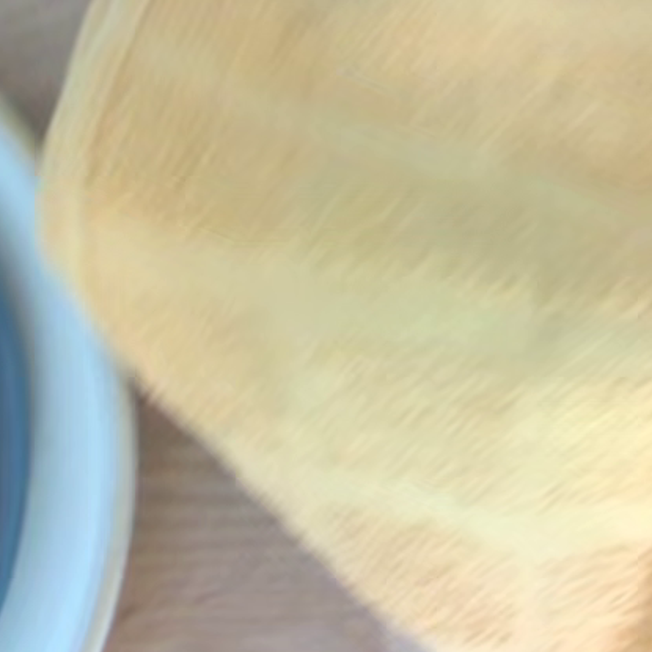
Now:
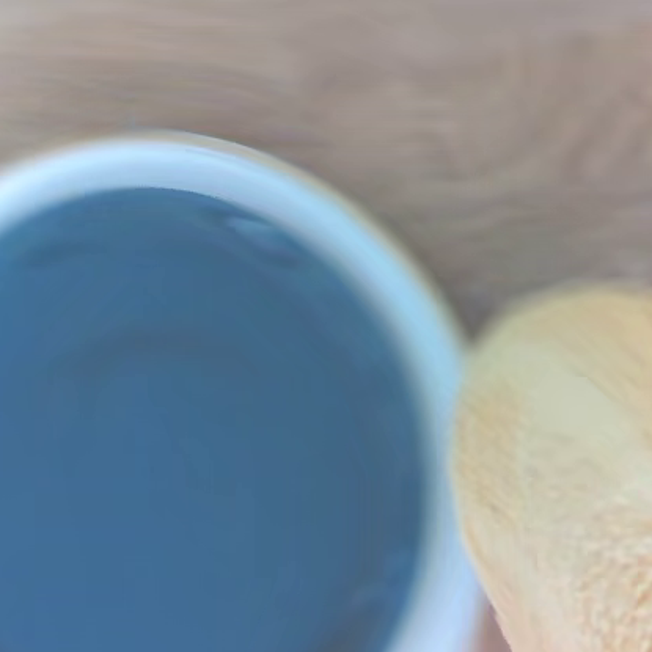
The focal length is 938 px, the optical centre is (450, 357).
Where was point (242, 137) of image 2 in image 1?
out of view
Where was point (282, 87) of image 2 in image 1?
out of view
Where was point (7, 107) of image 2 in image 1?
out of view
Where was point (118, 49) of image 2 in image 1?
out of view
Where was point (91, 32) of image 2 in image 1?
out of view
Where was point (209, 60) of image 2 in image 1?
out of view
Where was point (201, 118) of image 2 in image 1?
out of view
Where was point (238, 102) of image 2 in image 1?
out of view
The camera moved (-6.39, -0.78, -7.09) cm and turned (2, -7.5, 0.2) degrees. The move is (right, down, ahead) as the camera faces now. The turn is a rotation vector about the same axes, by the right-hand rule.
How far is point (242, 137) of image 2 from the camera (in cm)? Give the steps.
Same point in image 1: out of view, so can't triangulate
Depth ≈ 35.6 cm
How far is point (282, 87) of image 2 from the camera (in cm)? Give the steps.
Same point in image 1: out of view, so can't triangulate
Depth ≈ 35.5 cm
